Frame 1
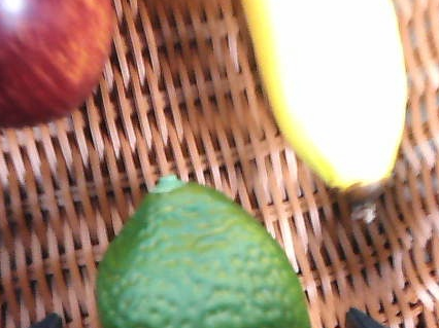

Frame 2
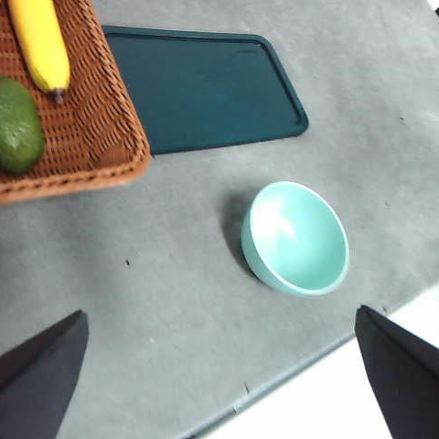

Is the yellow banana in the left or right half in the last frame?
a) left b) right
a)
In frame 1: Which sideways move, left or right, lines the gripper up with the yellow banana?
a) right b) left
a)
